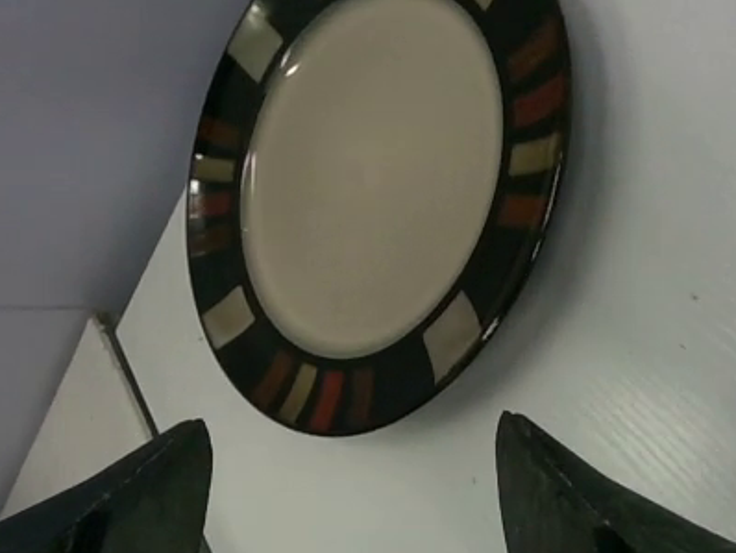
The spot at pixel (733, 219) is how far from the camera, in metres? around 0.211 metres
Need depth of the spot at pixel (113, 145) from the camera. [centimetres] around 43.6 centimetres
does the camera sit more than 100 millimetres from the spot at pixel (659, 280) yes
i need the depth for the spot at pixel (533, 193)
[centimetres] around 24.1 centimetres
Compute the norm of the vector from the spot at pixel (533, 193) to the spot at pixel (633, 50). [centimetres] around 5.6 centimetres
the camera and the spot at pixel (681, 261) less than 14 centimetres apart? no
